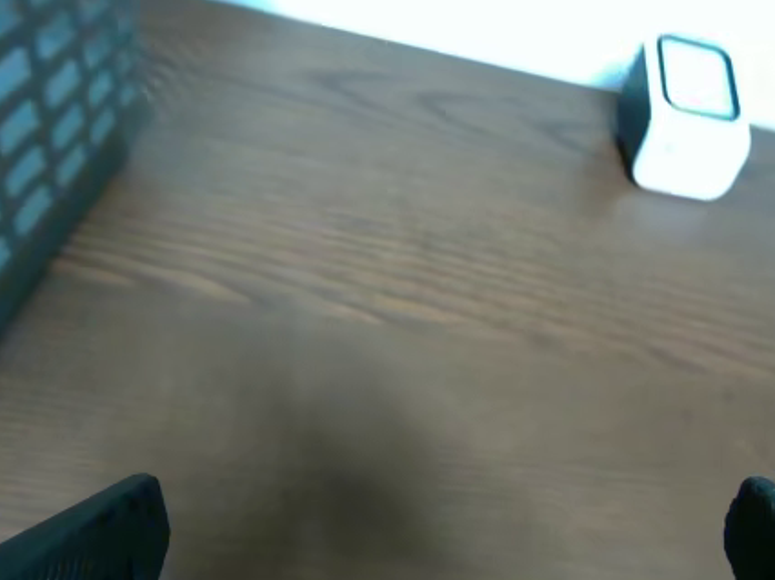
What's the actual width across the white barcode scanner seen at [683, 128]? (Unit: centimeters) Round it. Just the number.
11
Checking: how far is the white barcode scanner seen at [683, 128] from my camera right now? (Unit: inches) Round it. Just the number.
18
